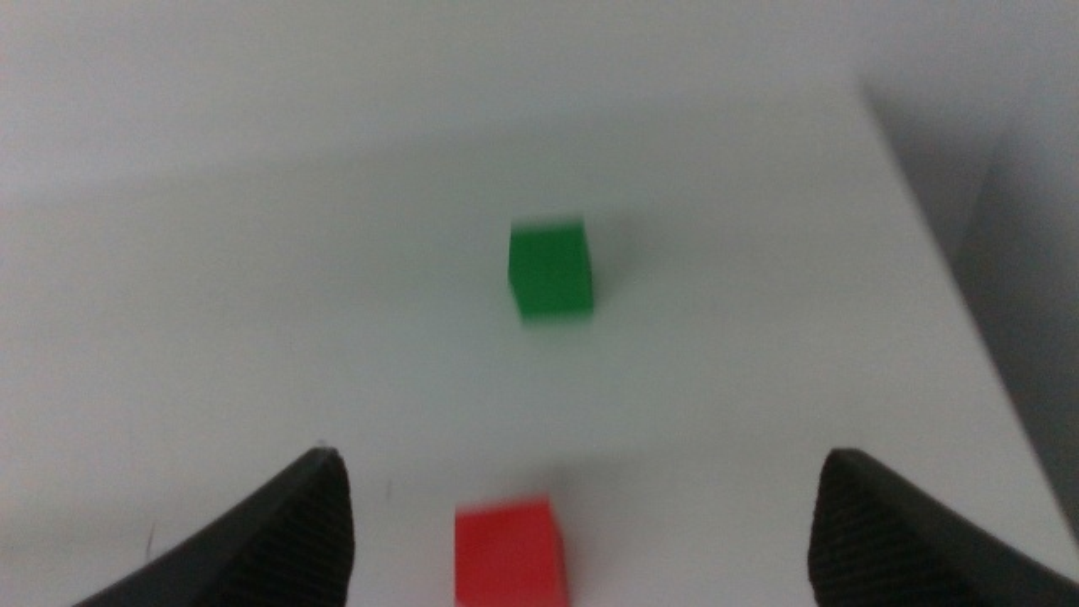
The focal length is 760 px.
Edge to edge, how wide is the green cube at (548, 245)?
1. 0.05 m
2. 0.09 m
1. 0.05 m
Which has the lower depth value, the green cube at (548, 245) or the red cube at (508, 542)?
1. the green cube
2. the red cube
2. the red cube
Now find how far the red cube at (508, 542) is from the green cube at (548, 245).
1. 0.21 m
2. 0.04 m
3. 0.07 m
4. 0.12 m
1. 0.21 m
